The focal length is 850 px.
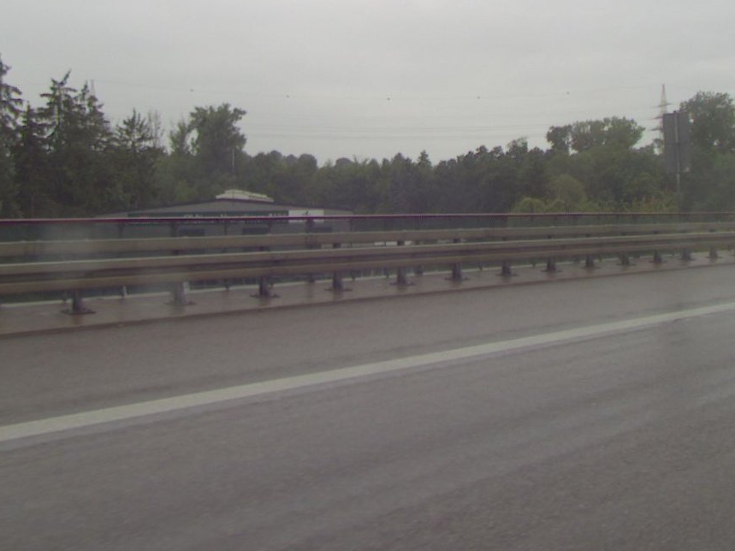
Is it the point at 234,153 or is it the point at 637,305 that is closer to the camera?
the point at 637,305

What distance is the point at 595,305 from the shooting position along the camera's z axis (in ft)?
37.7

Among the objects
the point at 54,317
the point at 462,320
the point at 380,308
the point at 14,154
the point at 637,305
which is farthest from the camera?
the point at 14,154

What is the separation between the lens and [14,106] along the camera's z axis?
63696 millimetres

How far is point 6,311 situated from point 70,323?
4.08 ft

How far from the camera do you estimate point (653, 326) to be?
9.83 meters

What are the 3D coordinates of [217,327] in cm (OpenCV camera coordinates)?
(-162, 53, 918)

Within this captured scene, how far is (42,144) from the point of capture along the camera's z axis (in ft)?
215

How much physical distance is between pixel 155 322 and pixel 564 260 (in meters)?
10.6

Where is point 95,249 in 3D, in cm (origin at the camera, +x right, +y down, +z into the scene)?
(-318, -29, 978)

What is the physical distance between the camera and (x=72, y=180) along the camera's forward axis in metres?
63.1

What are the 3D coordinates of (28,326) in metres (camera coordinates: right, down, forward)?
(-3.46, 0.50, 8.57)

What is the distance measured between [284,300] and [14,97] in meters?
60.3

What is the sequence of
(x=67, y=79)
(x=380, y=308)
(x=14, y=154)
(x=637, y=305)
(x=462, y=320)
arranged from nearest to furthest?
(x=462, y=320) → (x=380, y=308) → (x=637, y=305) → (x=14, y=154) → (x=67, y=79)

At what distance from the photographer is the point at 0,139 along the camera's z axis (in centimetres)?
5388

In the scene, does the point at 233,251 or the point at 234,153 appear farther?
the point at 234,153

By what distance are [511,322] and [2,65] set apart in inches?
2479

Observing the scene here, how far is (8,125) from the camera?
61462 mm

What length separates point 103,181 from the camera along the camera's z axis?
75.2 m

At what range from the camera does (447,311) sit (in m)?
10.7

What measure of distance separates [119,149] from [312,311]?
234 feet

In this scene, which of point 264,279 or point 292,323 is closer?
point 292,323

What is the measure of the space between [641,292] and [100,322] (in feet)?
26.5
